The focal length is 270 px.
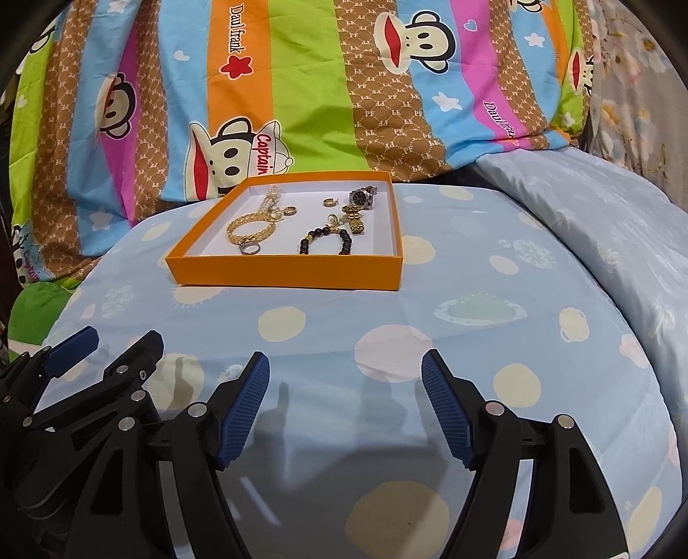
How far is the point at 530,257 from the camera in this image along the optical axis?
0.731 ft

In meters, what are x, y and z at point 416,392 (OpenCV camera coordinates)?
(0.040, 0.059, 0.140)

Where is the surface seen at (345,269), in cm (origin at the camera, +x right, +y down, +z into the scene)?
(0.0, -1.4, 19.2)

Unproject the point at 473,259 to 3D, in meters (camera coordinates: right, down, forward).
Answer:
(0.118, -0.028, 0.225)

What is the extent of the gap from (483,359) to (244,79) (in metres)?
0.584

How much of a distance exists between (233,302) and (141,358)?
0.345ft

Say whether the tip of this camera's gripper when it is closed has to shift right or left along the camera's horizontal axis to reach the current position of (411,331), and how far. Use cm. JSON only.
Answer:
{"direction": "right", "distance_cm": 4.3}

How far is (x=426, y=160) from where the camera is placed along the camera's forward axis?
0.400 m

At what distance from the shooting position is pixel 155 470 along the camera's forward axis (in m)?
0.052

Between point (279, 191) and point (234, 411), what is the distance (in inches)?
13.30

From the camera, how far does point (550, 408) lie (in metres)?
0.115

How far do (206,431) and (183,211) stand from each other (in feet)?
1.360

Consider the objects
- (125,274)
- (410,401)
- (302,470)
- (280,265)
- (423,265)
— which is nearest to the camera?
(302,470)

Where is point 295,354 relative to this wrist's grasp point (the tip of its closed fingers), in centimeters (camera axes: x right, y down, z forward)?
(-3.3, 0.5, 3.5)

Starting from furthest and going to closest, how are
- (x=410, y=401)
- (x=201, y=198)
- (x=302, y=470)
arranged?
1. (x=201, y=198)
2. (x=410, y=401)
3. (x=302, y=470)

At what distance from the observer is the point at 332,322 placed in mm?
183

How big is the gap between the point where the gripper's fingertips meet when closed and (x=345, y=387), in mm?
26

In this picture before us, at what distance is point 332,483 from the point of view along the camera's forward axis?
0.105 m

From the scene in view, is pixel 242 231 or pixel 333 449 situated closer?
pixel 333 449

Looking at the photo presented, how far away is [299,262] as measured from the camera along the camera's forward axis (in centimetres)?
19.2

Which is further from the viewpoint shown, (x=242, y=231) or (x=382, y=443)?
(x=242, y=231)

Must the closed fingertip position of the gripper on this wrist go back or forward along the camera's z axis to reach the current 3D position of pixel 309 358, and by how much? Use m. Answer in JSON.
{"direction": "forward", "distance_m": 0.033}

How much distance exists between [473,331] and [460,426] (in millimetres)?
113

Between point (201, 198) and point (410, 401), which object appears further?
point (201, 198)

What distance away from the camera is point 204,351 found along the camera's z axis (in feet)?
0.550

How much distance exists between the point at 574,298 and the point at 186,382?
0.324 m

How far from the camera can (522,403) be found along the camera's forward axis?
123 mm
